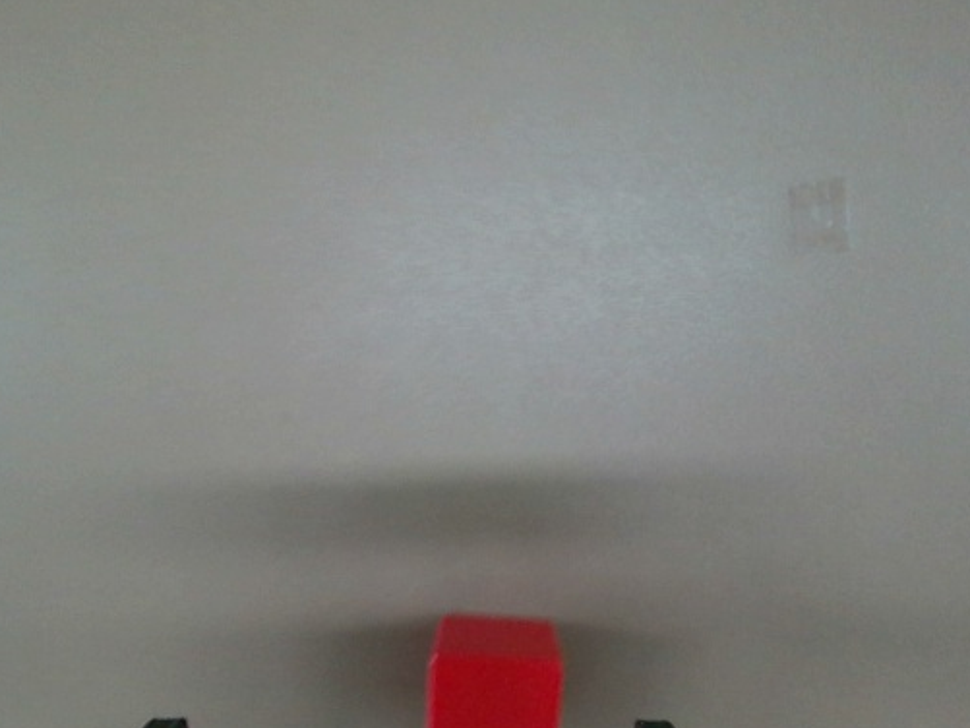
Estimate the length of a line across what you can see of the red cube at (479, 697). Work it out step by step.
Real size: about 5.0 cm
Opposite edges: (427, 694), (562, 704)
Apparent size = sqrt((562 - 427)^2 + (704 - 694)^2) = 135 px
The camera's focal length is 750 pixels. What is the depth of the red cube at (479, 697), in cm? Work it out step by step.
Distance = focal length * real size / apparent size = 750 * 5.0 / 135 = 27.8 cm
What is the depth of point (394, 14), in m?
0.309
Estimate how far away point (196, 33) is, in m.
0.314
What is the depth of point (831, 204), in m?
0.308
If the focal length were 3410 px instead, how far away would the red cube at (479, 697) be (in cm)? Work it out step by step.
Distance = focal length * real size / apparent size = 3410 * 5.0 / 135 = 126.3 cm
